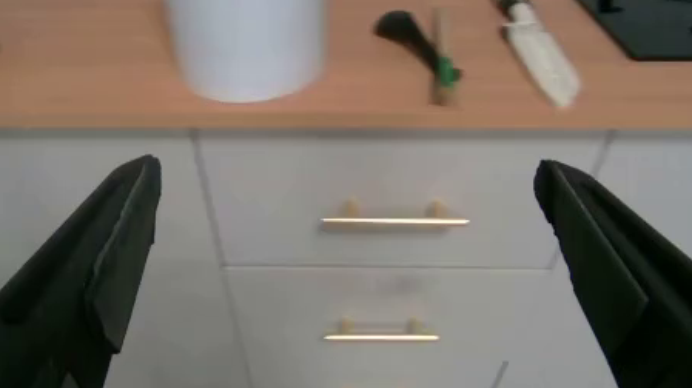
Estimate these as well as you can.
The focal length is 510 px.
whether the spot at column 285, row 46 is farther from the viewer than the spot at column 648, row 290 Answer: yes
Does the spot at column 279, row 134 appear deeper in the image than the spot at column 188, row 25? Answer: yes
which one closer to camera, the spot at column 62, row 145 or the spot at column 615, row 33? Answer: the spot at column 62, row 145
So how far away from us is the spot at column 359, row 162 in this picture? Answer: approx. 47.3 cm
